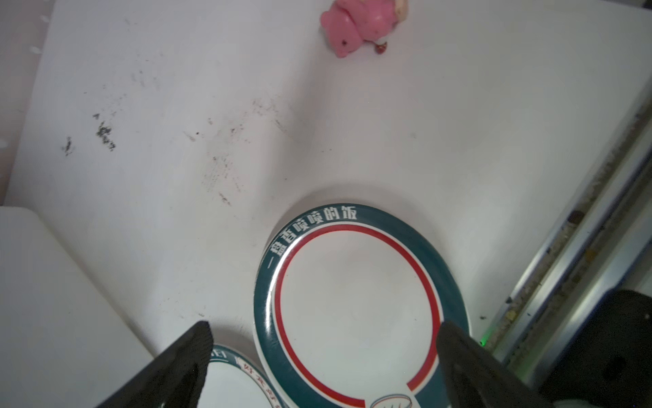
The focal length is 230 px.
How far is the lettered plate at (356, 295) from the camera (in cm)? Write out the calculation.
True span ≈ 17.5 cm
Edges: (254, 305), (464, 305)
Apparent span = 464 - 254 = 210 px
Distance from the camera = focal length * true span / apparent span = 230 * 17.5 / 210 = 19.2 cm
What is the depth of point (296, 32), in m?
0.22
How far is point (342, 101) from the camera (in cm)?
20.3
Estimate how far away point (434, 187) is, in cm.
17.8
